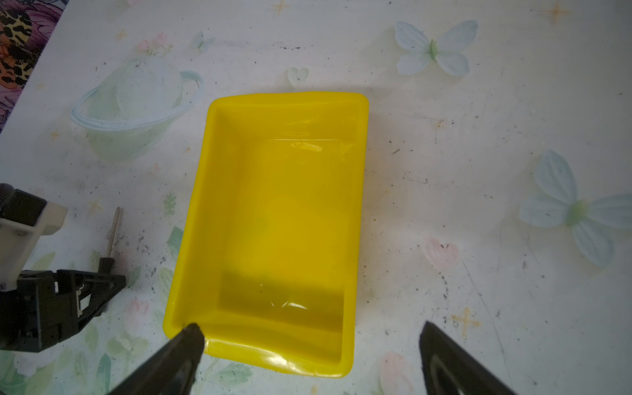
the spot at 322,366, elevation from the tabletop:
77 millimeters
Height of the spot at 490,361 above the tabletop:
0 millimeters
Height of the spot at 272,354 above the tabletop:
77 millimeters
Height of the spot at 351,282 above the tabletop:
75 millimeters
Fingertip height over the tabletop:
173 millimeters
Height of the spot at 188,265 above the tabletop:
71 millimeters
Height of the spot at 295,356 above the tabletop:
76 millimeters
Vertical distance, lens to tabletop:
275 millimeters
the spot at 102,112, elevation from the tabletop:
0 millimeters
